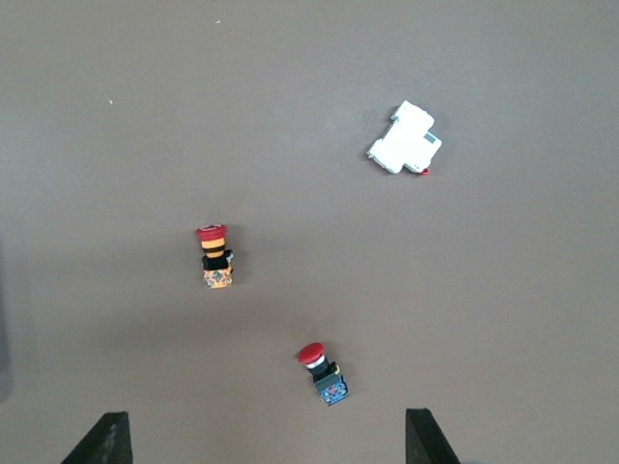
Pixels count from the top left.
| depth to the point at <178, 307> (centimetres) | 61.9 |
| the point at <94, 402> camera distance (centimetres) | 63.5 |
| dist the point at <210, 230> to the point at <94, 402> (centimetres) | 30.5 |
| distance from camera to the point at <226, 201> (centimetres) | 60.2 |
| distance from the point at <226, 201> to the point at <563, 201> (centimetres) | 43.2 |
